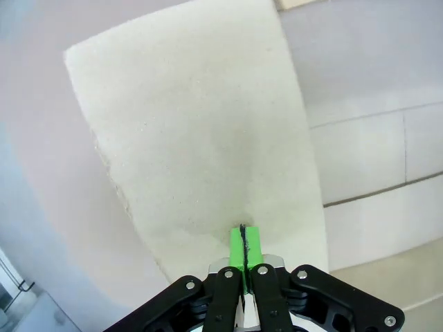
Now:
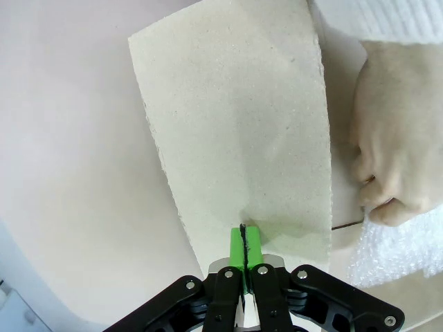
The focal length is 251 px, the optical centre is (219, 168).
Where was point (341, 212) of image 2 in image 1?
[345, 186]
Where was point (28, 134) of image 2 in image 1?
[70, 129]
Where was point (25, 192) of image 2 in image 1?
[66, 181]
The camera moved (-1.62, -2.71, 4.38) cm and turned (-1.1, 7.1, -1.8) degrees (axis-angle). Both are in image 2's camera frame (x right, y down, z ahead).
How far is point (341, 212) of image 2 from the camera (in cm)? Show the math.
Same point in image 1: (345, 186)
Lens distortion: too large to triangulate
Depth by eye ≈ 23.9 cm
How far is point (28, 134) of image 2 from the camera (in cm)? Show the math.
Same point in image 1: (70, 129)
Lens distortion: too large to triangulate
Depth by eye ≈ 23.7 cm
